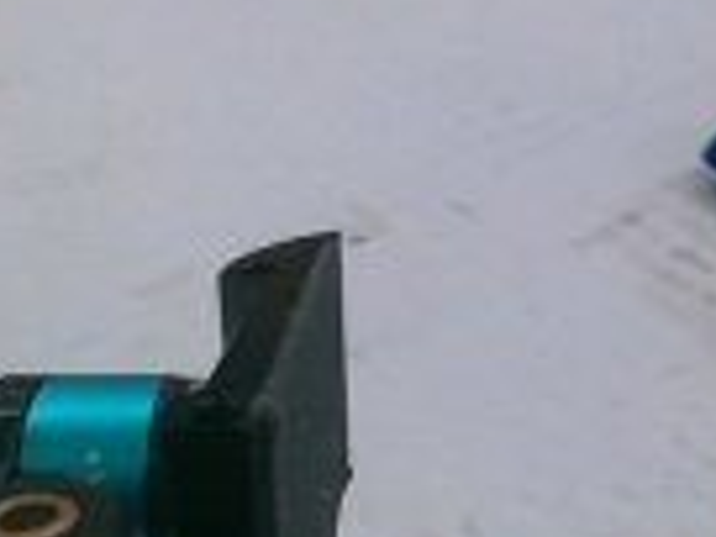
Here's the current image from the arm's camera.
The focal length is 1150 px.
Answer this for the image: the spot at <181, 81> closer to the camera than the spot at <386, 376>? no
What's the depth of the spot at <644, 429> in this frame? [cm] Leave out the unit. 24.6
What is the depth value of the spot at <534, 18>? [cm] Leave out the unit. 39.8
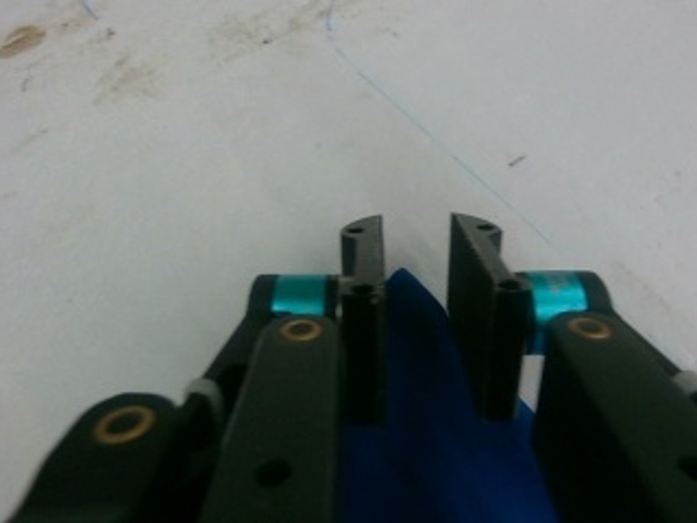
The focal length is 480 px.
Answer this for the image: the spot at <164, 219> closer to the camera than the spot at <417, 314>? no
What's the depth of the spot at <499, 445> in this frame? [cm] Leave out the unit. 8.9
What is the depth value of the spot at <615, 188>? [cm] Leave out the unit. 12.2
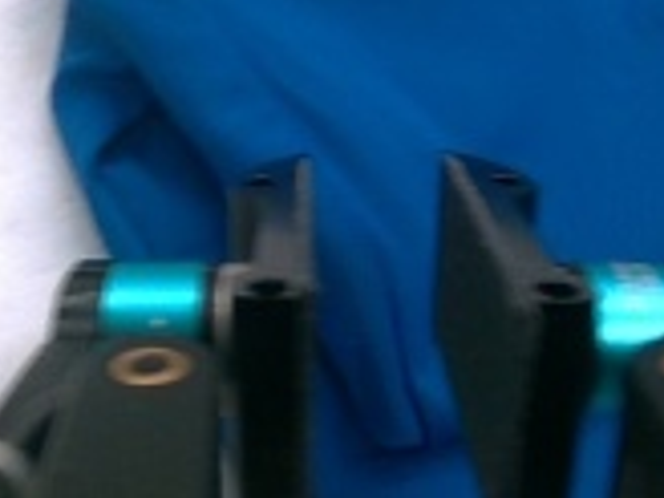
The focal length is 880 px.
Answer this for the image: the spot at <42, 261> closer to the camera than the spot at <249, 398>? no
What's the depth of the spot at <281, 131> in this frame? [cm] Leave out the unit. 13.8
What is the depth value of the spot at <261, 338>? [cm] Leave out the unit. 7.8
